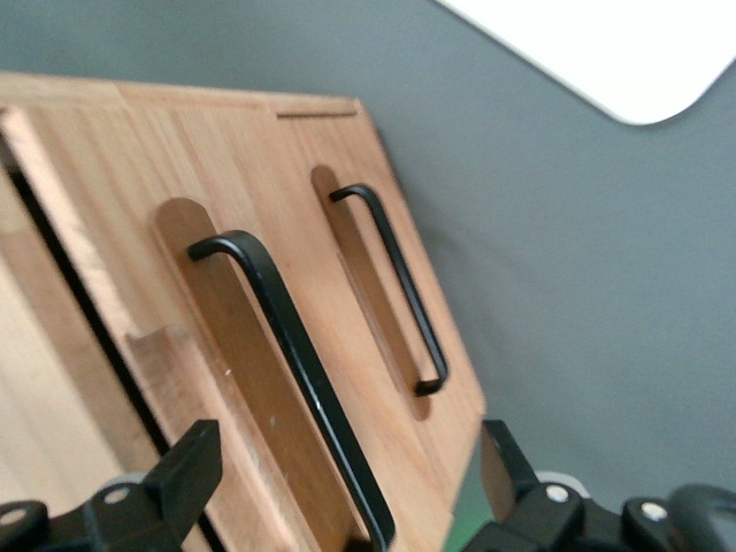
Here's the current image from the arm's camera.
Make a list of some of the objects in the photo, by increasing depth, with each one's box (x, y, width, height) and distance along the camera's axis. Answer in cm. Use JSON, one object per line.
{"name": "wooden cabinet", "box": [0, 75, 484, 476], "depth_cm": 17.5}
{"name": "white board", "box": [437, 0, 299, 124], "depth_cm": 32.1}

